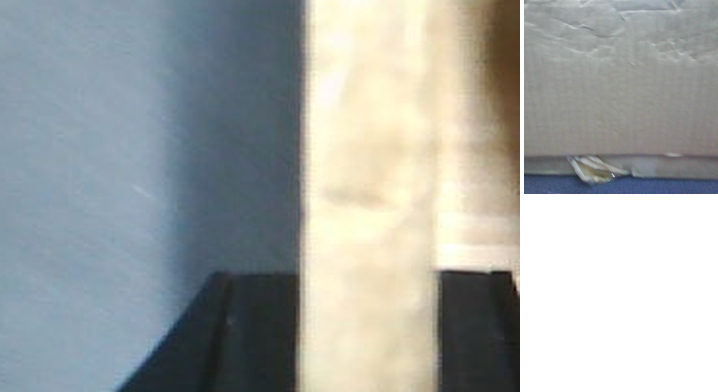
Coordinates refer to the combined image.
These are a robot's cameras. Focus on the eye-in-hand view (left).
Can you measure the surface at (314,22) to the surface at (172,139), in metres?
About 0.188 metres.

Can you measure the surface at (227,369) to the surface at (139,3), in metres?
About 0.178 metres.

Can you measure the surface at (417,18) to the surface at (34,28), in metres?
About 0.203 metres.

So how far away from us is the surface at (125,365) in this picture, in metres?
About 0.268 metres.

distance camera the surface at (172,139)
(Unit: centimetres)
About 26.4 centimetres.

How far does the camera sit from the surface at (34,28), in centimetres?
About 26.3 centimetres.

